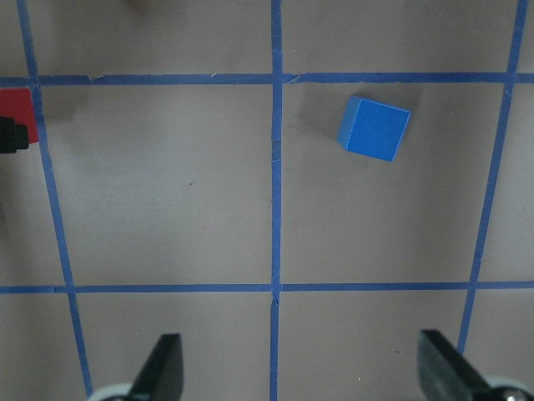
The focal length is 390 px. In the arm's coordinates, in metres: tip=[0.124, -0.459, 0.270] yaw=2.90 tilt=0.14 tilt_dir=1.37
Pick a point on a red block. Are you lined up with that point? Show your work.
Red block: at (15, 100)
Spot straight below the gripper: (278, 191)
Gap right in the picture ≈ -0.231 m
Gap up in the picture ≈ 0.103 m
Picture right, in the arm's axes = (cos(yaw), sin(yaw)) = (cos(2.90), sin(2.90)) = (-0.971, 0.239)
Picture up, in the arm's axes = (-sin(yaw), cos(yaw)) = (-0.239, -0.971)
Move = gap right × picture right + gap up × picture up = -0.231 × (-0.971, 0.239) + 0.103 × (-0.239, -0.971) = (0.200, -0.155) m
Target = tip + move = (0.124, -0.459) + (0.200, -0.155) = (0.324, -0.614) m
Length of the move = √(0.200² + (-0.155)²) = 0.253 m
Lined up (within 0.02 m)? 0.253 ≥ 0.02, so no
